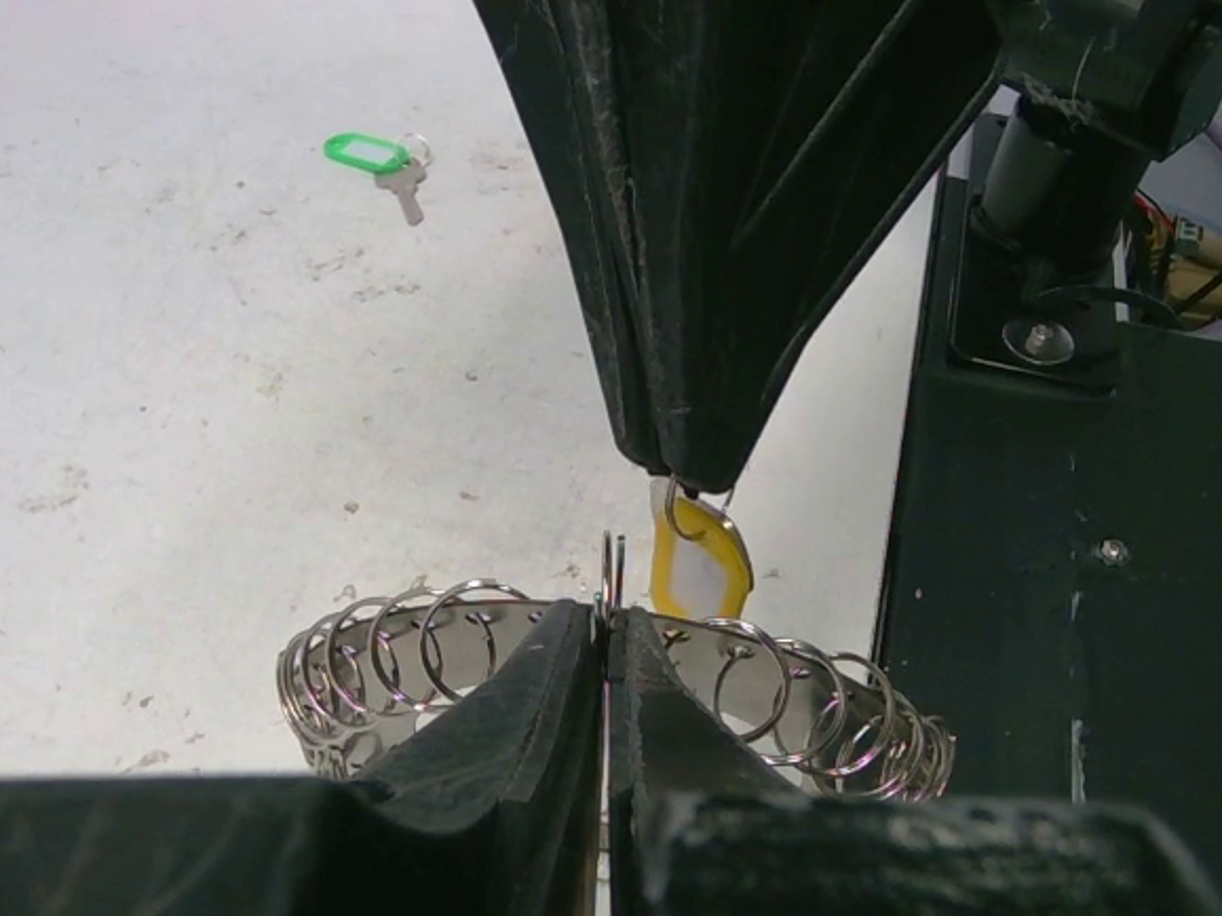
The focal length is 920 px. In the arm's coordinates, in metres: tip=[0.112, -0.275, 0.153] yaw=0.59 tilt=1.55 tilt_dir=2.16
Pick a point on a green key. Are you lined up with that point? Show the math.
Green key: at (380, 157)
Where the gripper would land, going straight down: (600, 882)
Gap right in the picture ≈ -0.126 m
Gap up in the picture ≈ 0.354 m
Picture right, in the arm's axes = (cos(yaw), sin(yaw)) = (cos(0.59), sin(0.59)) = (0.831, 0.556)
Picture up, in the arm's axes = (-sin(yaw), cos(yaw)) = (-0.556, 0.831)
Move = gap right × picture right + gap up × picture up = -0.126 × (0.831, 0.556) + 0.354 × (-0.556, 0.831) = (-0.302, 0.224) m
New position = tip + move = (0.112, -0.275) + (-0.302, 0.224) = (-0.190, -0.051) m
Distance to move = √((-0.302)² + 0.224²) = 0.376 m
Lined up (within 0.02 m)? 0.376 ≥ 0.02, so no
